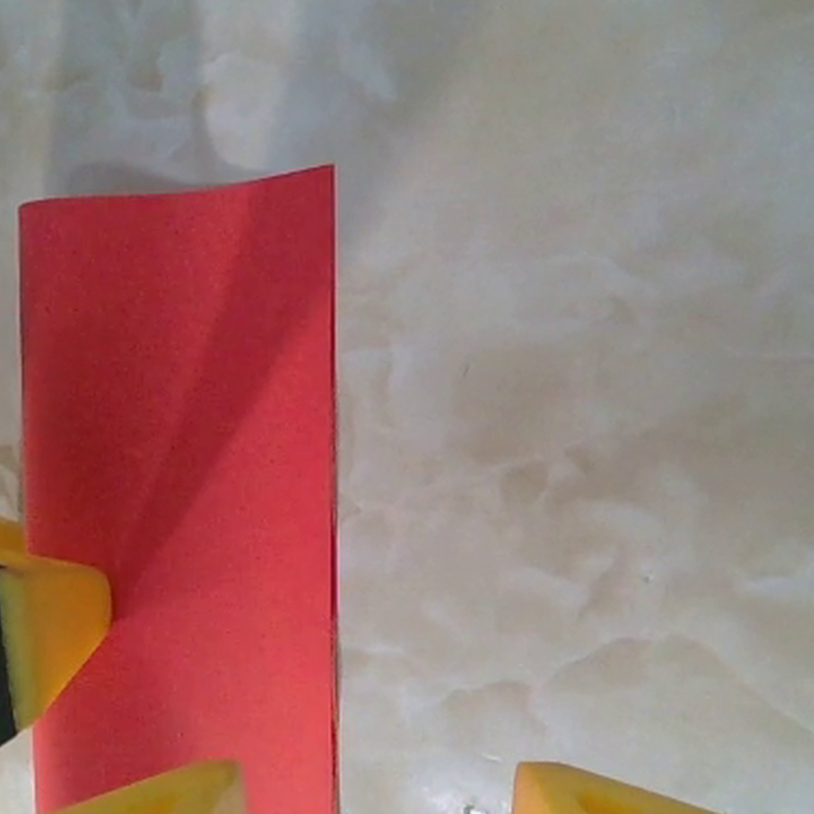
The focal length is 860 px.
Operator: Align with the red paper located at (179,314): left or right? Answer in a sentence.
Robot: The answer is left.
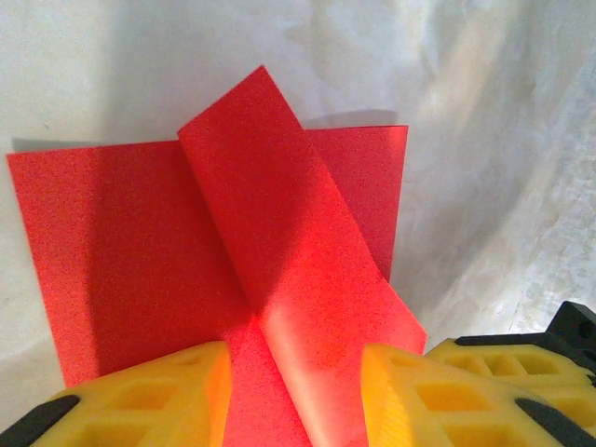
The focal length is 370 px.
Operator: Align with the red paper located at (140,283): left or right? Answer in a sentence.
Robot: The answer is left.
